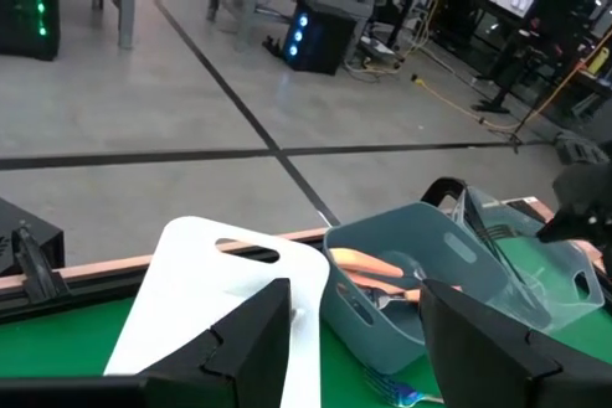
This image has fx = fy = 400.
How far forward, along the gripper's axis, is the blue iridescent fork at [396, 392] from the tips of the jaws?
20.0 cm
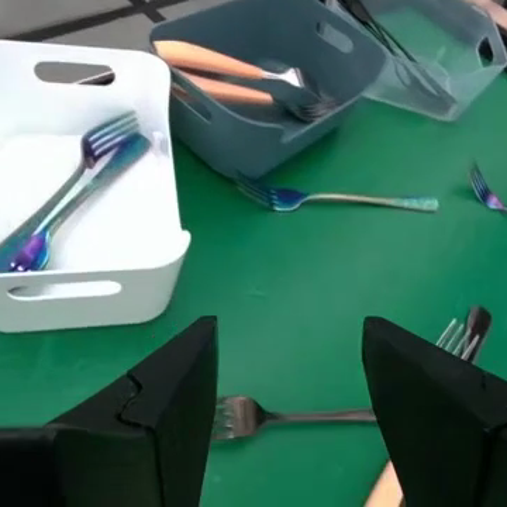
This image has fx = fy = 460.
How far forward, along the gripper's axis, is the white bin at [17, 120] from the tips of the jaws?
27.2 cm
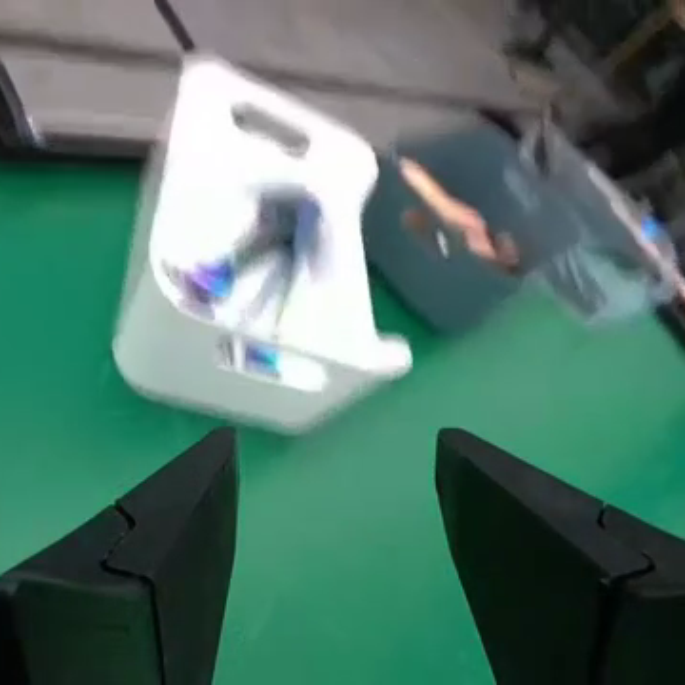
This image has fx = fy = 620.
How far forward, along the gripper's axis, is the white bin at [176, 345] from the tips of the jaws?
16.5 cm
